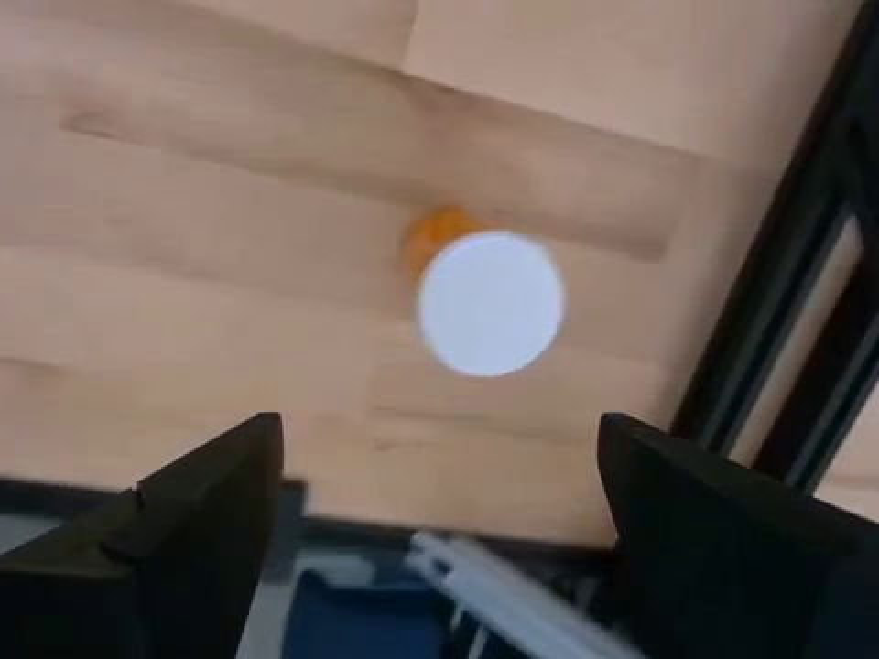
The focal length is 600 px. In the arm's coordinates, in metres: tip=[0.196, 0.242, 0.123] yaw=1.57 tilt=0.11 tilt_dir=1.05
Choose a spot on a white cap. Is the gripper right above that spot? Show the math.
White cap: at (491, 304)
Where the gripper would land: (384, 241)
Offset right in the image: about 0.027 m
Offset up in the image: about -0.003 m
Image right, in the arm's axes = (cos(yaw), sin(yaw)) = (cos(1.57), sin(1.57)) = (0.001, 1.000)
Image up, in the arm's axes = (-sin(yaw), cos(yaw)) = (-1.000, 0.001)
Move = offset right * image right + offset up * image up = 0.027 * (0.001, 1.000) + (-0.003) * (-1.000, 0.001) = (0.003, 0.027) m
Goal = tip + move = (0.196, 0.242) + (0.003, 0.027) = (0.199, 0.269) m
Length of the move = sqrt(0.003^2 + 0.027^2) = 0.027 m
Lined up (within 0.02 m)? 0.027 >= 0.02, so no
